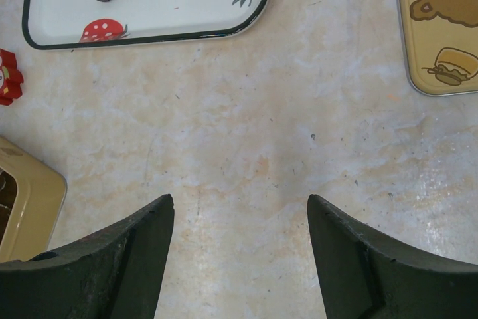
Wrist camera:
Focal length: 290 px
Q: If the robot turns its camera a little to the right, does the red owl move toward the middle of the view?
(1) no (2) yes
A: 1
Q: Compared with the spot now at the image centre, does the red owl slip out of the picture later or earlier when the camera turns right?
(1) earlier (2) later
A: 1
